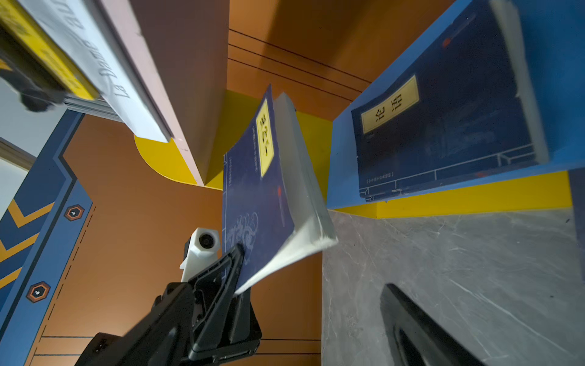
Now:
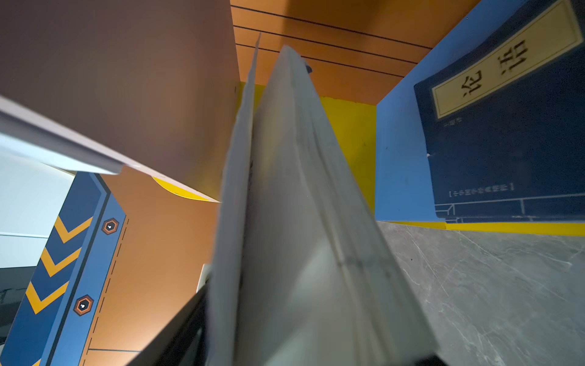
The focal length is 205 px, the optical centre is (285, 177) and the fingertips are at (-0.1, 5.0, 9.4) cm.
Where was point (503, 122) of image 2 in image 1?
[391, 138]
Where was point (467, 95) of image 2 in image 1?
[377, 121]
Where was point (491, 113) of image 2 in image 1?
[386, 132]
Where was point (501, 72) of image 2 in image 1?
[392, 110]
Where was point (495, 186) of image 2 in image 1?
[386, 174]
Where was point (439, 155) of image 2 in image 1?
[362, 157]
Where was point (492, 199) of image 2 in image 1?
[384, 182]
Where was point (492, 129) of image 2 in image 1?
[386, 141]
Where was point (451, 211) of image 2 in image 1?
[366, 192]
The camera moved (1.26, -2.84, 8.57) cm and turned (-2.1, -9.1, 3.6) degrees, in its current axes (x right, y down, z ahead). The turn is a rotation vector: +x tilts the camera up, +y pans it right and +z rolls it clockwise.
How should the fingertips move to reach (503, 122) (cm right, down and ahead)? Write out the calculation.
In image 1: (391, 138)
Lens distortion: small
Corrected for the turn = (391, 138) rotated by (2.1, 9.1, -3.6) degrees = (434, 117)
Shift in x = 434 - 503 = -69 px
Pixels from centre = 434 - 285 = 149 px
Depth = (focal length * move right - pixels from centre * move ahead) / shift = (205 * 1.26 - 149 * 8.57) / (-69) = (258.3 - 1276.93) / (-69) = -1018.63 / (-69) = 14.8 cm
Right of the camera ≈ 15.8 cm
Down from the camera ≈ -3.7 cm
Offset = (right, down, depth) - fingertips = (15.8, -3.7, 14.8) - (-0.1, 5.0, 9.4) = (15.9, -8.7, 5.4) cm
Between the fingers? no
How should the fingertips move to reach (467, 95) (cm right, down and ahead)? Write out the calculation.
In image 1: (377, 121)
Lens distortion: small
Corrected for the turn = (377, 121) rotated by (2.1, 9.1, -3.6) degrees = (416, 100)
Shift in x = 416 - 467 = -51 px
Pixels from centre = 416 - 285 = 131 px
Depth = (focal length * move right - pixels from centre * move ahead) / shift = (205 * 1.26 - 131 * 8.57) / (-51) = (258.3 - 1122.67) / (-51) = -864.37 / (-51) = 16.9 cm
Right of the camera ≈ 15.0 cm
Down from the camera ≈ -6.3 cm
Offset = (right, down, depth) - fingertips = (15.0, -6.3, 16.9) - (-0.1, 5.0, 9.4) = (15.1, -11.3, 7.5) cm
Between the fingers? no
